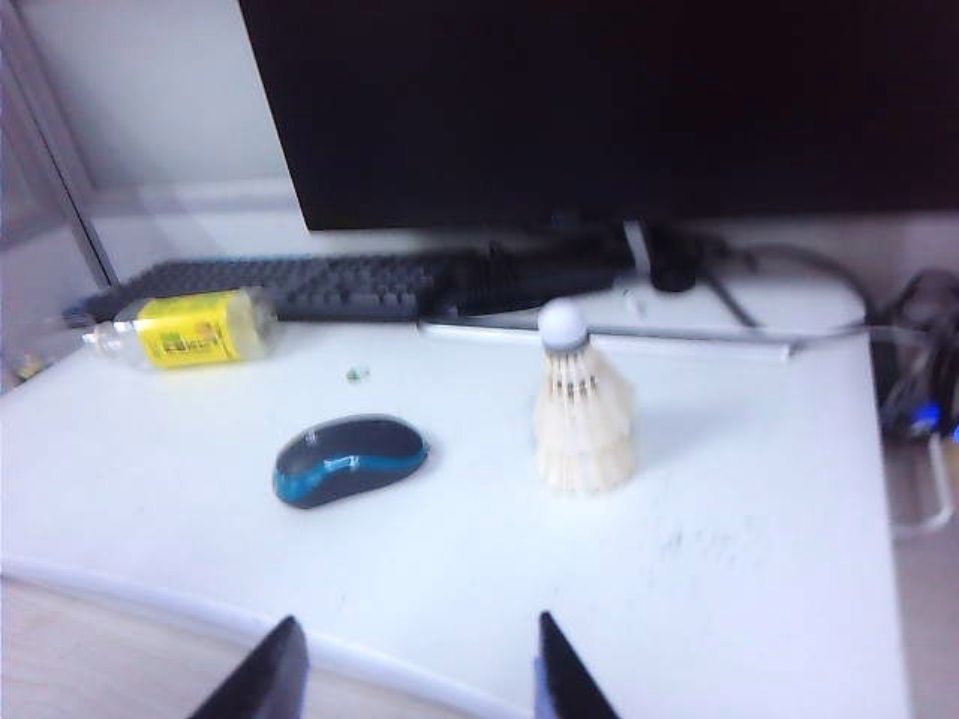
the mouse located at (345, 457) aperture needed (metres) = 0.049
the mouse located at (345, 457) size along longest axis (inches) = 3.7
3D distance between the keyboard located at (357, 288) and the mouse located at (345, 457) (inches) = 11.0
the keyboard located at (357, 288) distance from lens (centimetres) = 66.5
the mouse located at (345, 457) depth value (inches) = 16.5
